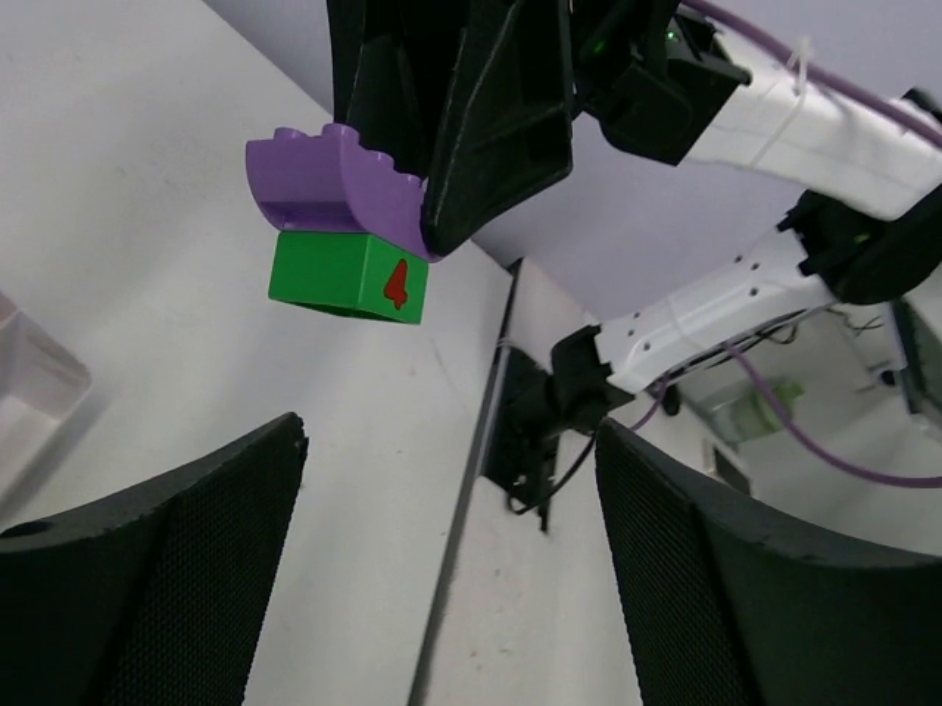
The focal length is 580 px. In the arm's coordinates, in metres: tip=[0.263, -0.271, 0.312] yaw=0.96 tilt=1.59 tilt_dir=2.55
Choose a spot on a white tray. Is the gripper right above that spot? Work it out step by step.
White tray: at (44, 383)
Where the gripper would land: (120, 647)
Offset right in the image: about -0.098 m
Offset up in the image: about 0.114 m
Image right, in the arm's axes = (cos(yaw), sin(yaw)) = (cos(0.96), sin(0.96)) = (0.574, 0.819)
Image up, in the arm's axes = (-sin(yaw), cos(yaw)) = (-0.819, 0.574)
Move = offset right * image right + offset up * image up = -0.098 * (0.574, 0.819) + 0.114 * (-0.819, 0.574) = (-0.150, -0.015) m
Target = tip + move = (0.263, -0.271) + (-0.150, -0.015) = (0.113, -0.286) m
Length of the move = sqrt((-0.150)^2 + (-0.015)^2) = 0.151 m
Lined up (within 0.02 m)? 0.151 >= 0.02, so no
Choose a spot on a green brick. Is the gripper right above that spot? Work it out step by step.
Green brick: at (334, 272)
Where the gripper would land: (120, 647)
Offset right in the image: about -0.039 m, after correcting for the viewing angle (in raw pixels, the point is right of the landing spot)
Offset up in the image: about 0.028 m
Image right, in the arm's axes = (cos(yaw), sin(yaw)) = (cos(0.96), sin(0.96)) = (0.574, 0.819)
Image up, in the arm's axes = (-sin(yaw), cos(yaw)) = (-0.819, 0.574)
Move = offset right * image right + offset up * image up = -0.039 * (0.574, 0.819) + 0.028 * (-0.819, 0.574) = (-0.045, -0.016) m
Target = tip + move = (0.263, -0.271) + (-0.045, -0.016) = (0.218, -0.287) m
Length of the move = sqrt((-0.045)^2 + (-0.016)^2) = 0.048 m
Lined up (within 0.02 m)? 0.048 >= 0.02, so no
